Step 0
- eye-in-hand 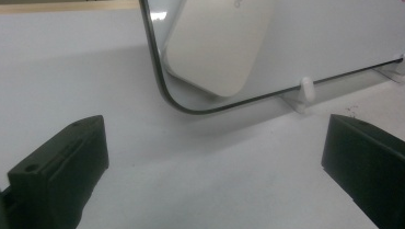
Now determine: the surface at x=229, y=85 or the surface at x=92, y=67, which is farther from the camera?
surface at x=92, y=67
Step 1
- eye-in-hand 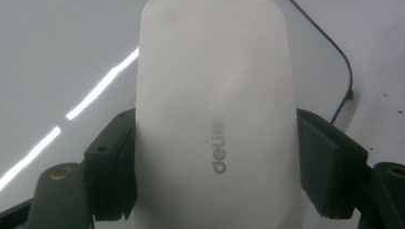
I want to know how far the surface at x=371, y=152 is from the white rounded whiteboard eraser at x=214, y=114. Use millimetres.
182
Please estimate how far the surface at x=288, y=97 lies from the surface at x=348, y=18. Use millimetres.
317
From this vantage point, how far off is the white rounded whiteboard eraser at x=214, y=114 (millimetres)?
86
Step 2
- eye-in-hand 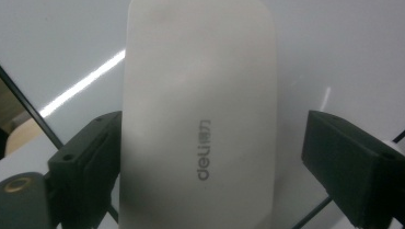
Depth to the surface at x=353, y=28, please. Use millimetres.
134
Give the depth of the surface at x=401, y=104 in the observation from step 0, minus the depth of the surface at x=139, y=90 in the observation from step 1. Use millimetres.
204
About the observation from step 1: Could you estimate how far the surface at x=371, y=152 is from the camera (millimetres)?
203
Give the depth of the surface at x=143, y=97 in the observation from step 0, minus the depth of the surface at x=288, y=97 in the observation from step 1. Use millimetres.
142
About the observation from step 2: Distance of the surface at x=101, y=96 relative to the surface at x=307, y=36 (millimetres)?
110
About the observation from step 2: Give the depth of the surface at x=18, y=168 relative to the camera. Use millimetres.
283
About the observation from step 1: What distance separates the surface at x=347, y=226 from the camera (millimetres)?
175
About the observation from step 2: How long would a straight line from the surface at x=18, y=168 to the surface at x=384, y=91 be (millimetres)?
371
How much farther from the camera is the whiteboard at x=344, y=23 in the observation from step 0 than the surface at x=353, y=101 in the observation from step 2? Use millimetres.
107
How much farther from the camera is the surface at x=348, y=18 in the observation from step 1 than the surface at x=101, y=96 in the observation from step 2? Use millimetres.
219
